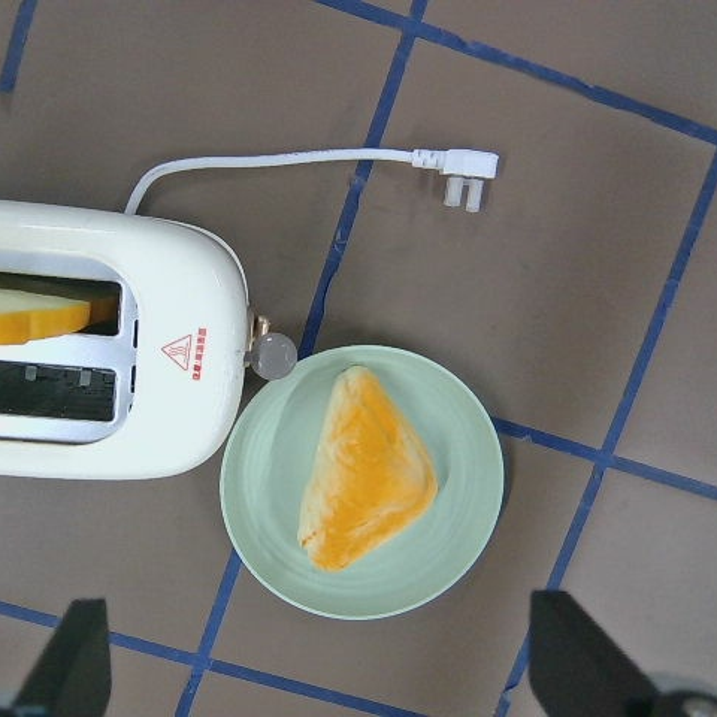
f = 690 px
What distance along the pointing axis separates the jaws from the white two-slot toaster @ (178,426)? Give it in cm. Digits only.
17.6
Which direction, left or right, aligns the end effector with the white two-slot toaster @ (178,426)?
left
